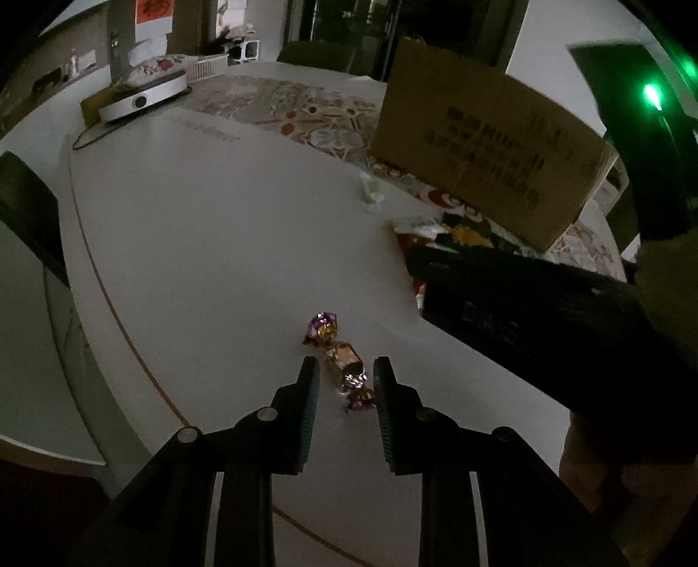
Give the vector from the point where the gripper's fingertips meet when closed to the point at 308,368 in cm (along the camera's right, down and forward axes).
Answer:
(-1.5, -0.6, -2.4)

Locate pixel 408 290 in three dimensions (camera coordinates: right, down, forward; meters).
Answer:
(0.042, -0.004, 0.178)

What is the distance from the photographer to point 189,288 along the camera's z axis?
155mm

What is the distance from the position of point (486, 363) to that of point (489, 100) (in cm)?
21.6

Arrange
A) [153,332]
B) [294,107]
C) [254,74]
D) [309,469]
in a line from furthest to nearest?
1. [254,74]
2. [294,107]
3. [153,332]
4. [309,469]

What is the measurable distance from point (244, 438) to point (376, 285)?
0.131m

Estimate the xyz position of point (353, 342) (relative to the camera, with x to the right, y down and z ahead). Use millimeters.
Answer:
(4, 26, 151)

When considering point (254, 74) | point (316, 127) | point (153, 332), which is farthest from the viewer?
point (254, 74)

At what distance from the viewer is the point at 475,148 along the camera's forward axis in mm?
203

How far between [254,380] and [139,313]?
0.310 feet

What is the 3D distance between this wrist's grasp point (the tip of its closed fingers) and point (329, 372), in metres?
0.012

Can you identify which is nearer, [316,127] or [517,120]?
[517,120]

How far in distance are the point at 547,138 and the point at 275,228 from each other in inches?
9.74

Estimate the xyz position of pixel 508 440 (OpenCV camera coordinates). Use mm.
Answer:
(50, 44, 62)

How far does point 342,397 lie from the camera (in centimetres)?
13.3

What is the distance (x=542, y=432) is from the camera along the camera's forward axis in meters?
0.129

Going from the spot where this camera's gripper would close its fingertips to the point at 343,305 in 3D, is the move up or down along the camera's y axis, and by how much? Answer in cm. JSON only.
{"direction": "up", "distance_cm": 2.9}

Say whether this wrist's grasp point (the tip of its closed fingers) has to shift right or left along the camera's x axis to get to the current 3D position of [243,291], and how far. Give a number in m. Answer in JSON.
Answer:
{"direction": "left", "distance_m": 0.064}

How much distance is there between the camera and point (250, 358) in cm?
13.7

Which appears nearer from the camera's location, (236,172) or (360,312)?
(360,312)

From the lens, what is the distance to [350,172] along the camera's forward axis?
25.3 centimetres

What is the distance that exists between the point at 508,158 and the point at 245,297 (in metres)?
0.250

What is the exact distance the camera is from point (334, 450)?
117 mm

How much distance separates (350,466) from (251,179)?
0.246 meters

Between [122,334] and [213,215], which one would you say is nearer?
[122,334]

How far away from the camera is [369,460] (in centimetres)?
11.6

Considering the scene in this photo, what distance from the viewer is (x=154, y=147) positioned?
10.37 inches
